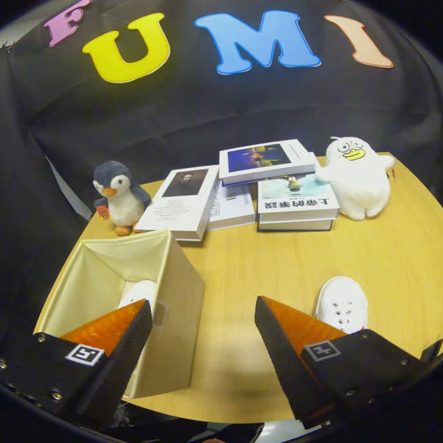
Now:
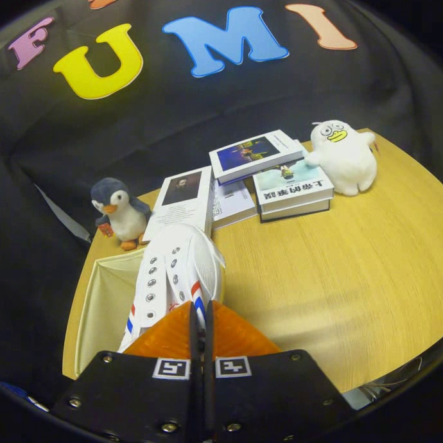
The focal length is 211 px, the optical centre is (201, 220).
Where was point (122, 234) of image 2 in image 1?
[117, 218]
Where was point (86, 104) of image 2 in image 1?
[109, 87]
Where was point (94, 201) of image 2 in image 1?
[95, 182]
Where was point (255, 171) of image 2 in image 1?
[261, 177]
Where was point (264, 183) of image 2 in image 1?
[267, 192]
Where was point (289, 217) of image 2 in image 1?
[287, 231]
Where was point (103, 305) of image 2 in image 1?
[79, 287]
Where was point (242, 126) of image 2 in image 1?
[259, 129]
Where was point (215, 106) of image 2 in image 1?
[237, 105]
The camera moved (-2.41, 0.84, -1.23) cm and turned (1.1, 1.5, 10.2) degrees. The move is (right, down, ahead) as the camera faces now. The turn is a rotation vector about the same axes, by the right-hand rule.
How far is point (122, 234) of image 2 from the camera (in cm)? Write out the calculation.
Same point in image 1: (117, 218)
Lens distortion: too large to triangulate
Estimated depth ≈ 56.0 cm
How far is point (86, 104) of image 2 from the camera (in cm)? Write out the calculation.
Same point in image 1: (109, 87)
Lens distortion: too large to triangulate
Estimated depth ≈ 57.4 cm
